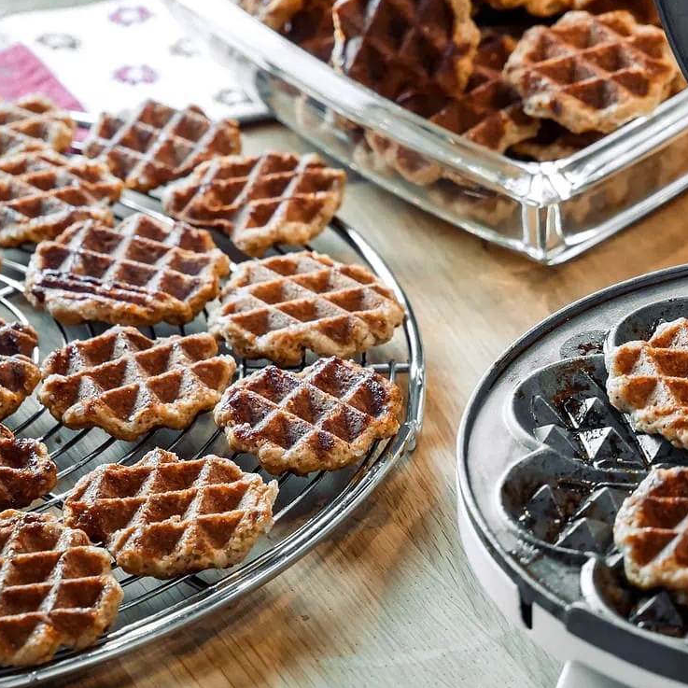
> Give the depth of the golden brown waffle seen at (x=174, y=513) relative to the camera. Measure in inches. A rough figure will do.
It's roughly 24 in from the lens.
